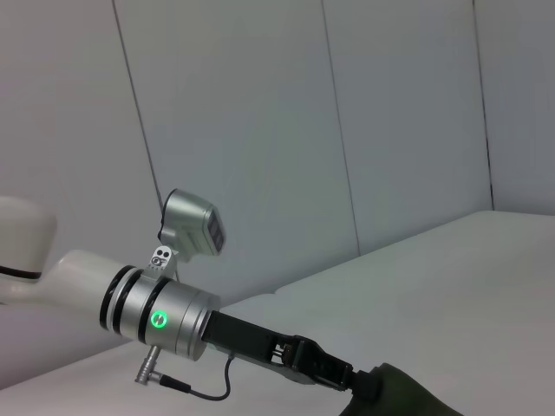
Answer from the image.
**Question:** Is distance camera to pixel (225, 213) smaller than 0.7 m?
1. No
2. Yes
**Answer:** 1

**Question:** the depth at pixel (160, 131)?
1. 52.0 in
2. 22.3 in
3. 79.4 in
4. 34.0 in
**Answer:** 4

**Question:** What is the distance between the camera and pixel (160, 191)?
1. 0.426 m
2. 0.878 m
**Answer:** 2

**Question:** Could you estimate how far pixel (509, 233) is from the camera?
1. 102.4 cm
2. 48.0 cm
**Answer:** 1

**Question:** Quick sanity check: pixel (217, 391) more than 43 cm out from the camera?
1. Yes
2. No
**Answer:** 1

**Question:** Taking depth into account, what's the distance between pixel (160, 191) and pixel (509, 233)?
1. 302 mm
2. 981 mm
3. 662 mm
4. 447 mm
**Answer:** 3

